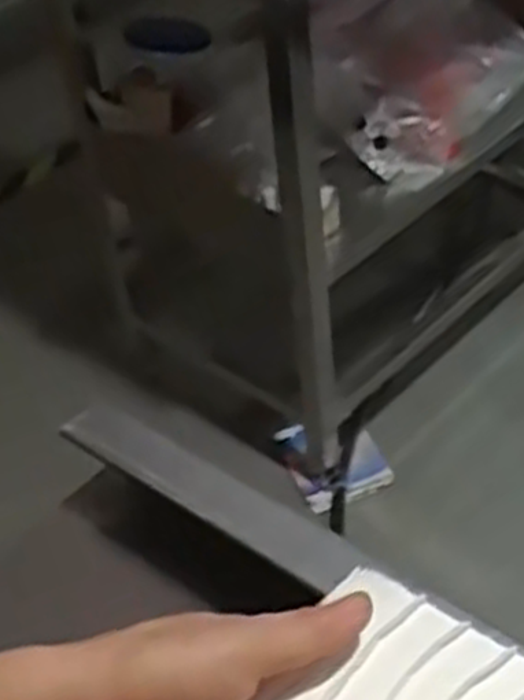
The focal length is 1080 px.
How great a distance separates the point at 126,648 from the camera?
382mm

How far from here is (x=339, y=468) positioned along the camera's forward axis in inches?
70.94

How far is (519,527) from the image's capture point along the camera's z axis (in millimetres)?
1705

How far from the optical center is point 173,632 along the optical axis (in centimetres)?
39.0

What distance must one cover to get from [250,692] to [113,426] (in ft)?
0.748

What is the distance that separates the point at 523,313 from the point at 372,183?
21.95 inches

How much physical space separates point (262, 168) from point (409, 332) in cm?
42.8

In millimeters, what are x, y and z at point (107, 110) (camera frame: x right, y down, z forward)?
(-214, -335, 1578)

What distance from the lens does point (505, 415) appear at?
6.316 ft

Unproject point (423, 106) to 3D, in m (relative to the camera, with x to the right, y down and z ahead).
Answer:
(0.248, -0.372, 1.665)

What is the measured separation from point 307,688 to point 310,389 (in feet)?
4.612

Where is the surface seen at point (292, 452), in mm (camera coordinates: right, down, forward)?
(53, 173, 1826)

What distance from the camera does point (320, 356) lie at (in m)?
1.758

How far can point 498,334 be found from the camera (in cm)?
206.9

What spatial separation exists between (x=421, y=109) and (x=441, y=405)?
0.551m

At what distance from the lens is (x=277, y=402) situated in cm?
186.9

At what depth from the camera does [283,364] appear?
183.9 cm
